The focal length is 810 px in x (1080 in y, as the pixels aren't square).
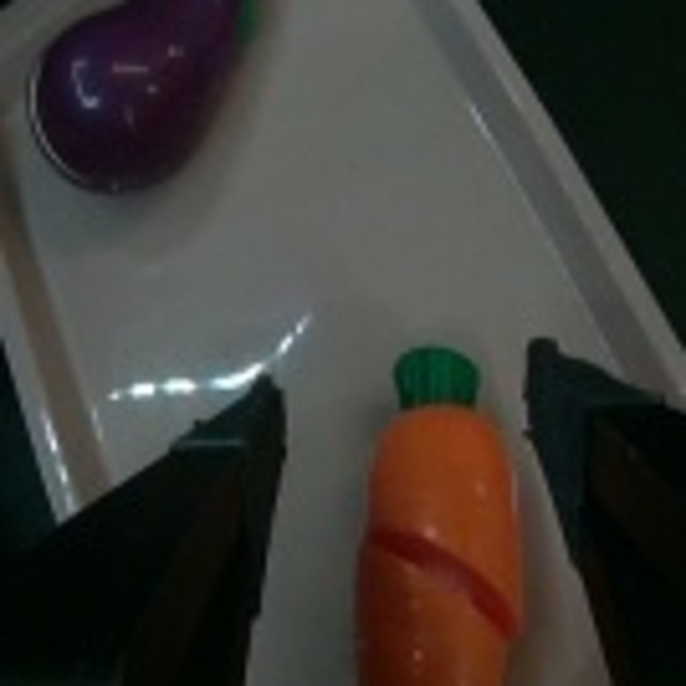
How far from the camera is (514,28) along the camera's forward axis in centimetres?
22.9

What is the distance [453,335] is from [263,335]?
0.163 ft

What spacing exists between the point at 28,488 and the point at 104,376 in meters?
0.028

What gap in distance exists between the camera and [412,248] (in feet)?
0.706

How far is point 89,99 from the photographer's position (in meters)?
0.204

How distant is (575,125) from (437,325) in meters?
0.060

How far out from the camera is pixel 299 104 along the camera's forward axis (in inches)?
8.96

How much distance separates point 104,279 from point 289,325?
5.1cm

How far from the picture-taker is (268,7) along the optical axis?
0.236 meters

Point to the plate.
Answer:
[504,151]

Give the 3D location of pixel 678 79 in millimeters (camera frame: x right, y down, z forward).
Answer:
(96, -57, 222)

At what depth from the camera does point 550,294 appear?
0.687 ft

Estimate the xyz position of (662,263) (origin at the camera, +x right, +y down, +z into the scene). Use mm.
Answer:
(86, -16, 210)

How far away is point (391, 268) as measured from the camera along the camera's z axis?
21.5 centimetres

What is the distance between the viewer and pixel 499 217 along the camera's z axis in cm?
21.5
